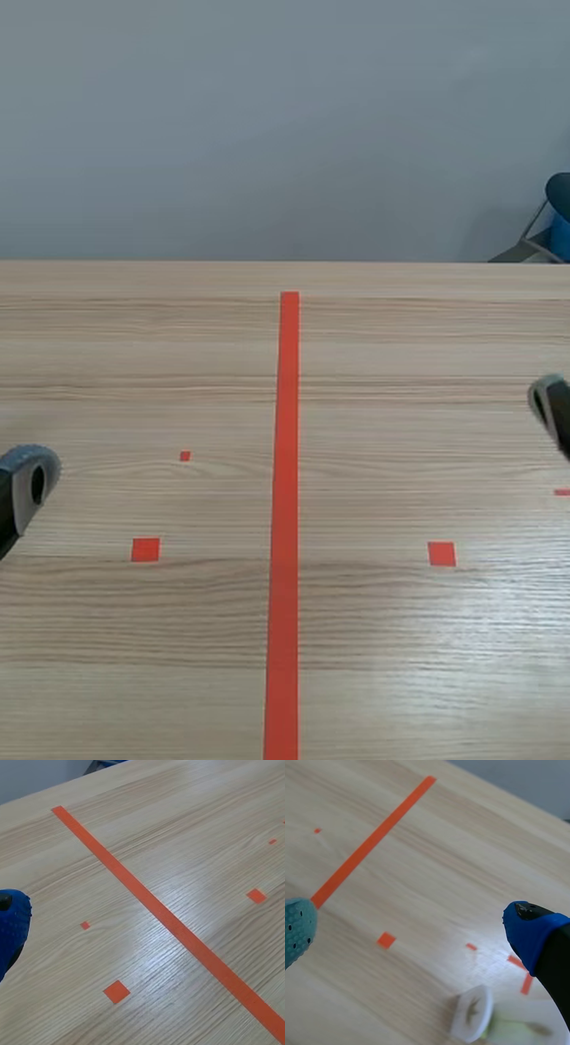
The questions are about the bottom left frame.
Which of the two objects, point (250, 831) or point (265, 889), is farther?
point (250, 831)

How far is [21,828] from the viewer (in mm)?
491

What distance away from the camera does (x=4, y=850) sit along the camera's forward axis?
45.9 cm

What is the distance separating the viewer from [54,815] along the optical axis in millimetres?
515

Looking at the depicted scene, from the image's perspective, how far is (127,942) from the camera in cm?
36.6

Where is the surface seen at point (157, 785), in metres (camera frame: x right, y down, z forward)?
(0.027, -0.212, 0.581)

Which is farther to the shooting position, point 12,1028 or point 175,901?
point 175,901

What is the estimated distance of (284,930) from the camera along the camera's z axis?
383 mm

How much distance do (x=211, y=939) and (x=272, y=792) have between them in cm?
35.2

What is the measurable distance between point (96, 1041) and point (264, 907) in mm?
253

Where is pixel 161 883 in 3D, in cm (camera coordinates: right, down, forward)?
(2.4, -2.6, 42.6)

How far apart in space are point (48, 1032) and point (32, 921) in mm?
132

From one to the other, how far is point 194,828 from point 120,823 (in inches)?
4.52

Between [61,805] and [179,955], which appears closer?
[179,955]

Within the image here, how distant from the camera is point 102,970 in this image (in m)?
0.34

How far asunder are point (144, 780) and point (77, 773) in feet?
4.12

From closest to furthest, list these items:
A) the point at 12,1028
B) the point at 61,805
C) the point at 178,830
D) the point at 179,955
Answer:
the point at 12,1028 < the point at 179,955 < the point at 178,830 < the point at 61,805

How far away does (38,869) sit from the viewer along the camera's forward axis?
0.44 metres

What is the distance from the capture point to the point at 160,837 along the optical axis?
486 millimetres

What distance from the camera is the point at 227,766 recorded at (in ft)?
2.08

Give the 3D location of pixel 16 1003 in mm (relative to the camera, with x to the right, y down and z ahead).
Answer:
(-124, 99, 318)

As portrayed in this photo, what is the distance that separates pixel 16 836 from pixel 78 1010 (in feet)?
0.96

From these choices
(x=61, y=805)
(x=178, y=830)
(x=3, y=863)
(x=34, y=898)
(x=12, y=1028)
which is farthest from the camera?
(x=61, y=805)
